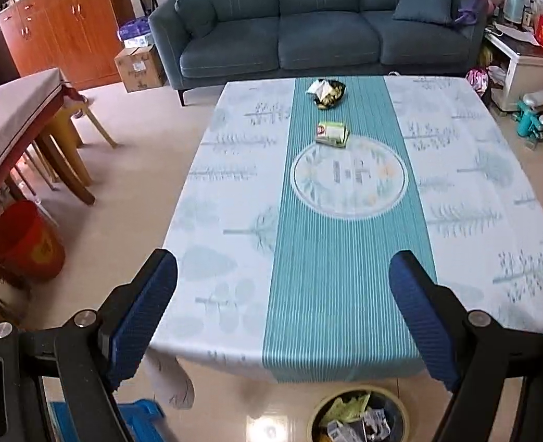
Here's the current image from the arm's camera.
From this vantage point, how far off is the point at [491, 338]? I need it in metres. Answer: Approximately 0.076 metres
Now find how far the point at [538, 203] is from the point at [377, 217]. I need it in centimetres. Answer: Approximately 38.5 centimetres
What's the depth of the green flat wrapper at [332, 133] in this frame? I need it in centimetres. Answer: Approximately 70.7 centimetres
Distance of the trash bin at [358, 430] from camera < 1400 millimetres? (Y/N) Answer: Y
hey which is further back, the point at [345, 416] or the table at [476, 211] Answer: The point at [345, 416]
